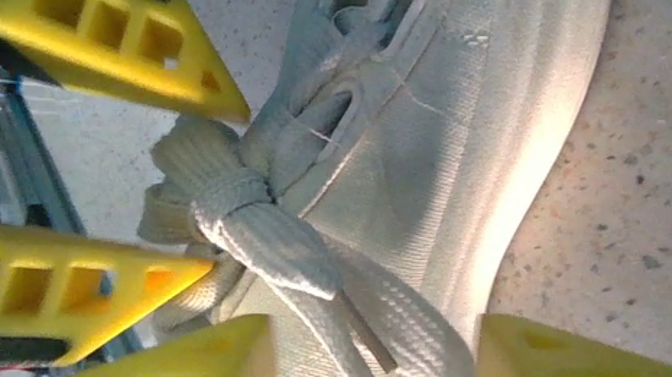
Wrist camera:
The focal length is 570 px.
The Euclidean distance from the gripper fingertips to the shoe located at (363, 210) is 5 cm.
